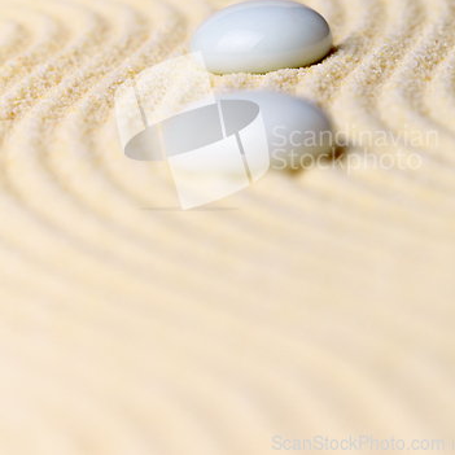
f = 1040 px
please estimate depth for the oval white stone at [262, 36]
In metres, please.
Roughly 0.179m from the viewpoint.
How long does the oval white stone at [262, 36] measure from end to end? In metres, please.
Roughly 0.024m.
